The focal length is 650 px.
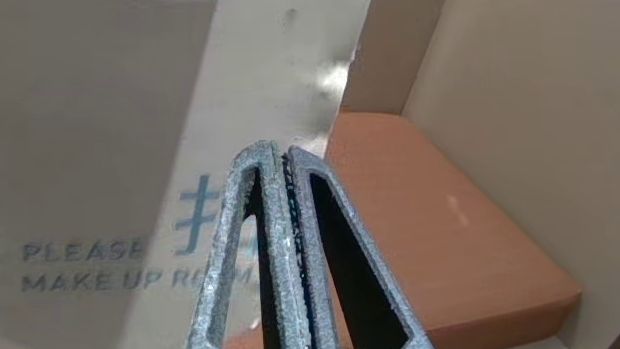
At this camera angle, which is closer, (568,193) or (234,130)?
(234,130)

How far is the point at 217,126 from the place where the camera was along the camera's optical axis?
15.9 centimetres

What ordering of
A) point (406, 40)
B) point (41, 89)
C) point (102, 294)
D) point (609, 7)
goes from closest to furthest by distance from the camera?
1. point (41, 89)
2. point (102, 294)
3. point (609, 7)
4. point (406, 40)

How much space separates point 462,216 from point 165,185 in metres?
0.816

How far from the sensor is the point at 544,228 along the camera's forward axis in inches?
36.99

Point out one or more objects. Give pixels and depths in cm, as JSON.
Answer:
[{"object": "sign", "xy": [81, 169], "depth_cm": 15.4}]

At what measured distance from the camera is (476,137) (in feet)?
3.396

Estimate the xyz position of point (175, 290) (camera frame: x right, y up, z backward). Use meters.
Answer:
(-0.039, -0.034, -0.186)

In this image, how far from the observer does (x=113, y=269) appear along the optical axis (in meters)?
0.176

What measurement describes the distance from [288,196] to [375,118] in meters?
1.031

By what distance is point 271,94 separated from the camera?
158 mm

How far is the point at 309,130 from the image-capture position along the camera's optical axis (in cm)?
16.8

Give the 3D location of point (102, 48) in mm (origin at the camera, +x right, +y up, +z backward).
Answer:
(-46, 28, -140)

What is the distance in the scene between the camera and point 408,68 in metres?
1.123

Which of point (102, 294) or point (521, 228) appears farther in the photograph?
point (521, 228)

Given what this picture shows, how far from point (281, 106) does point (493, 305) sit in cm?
69.9

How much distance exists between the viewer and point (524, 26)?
3.103 ft

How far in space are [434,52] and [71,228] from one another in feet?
3.251
